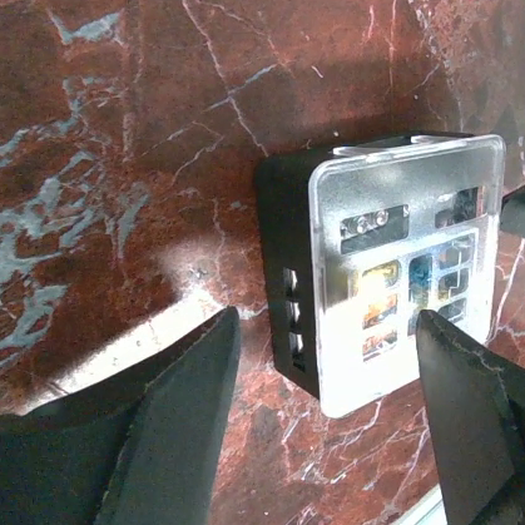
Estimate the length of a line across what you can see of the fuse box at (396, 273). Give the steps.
Real size ≈ 9.0 cm
Opposite edges: (265, 288), (495, 262)
Size in pixels = sqrt((495 - 265)^2 + (288 - 262)^2) = 231 px
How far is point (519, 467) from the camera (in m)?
0.07
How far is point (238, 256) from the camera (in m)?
0.17
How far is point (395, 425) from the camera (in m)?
0.26
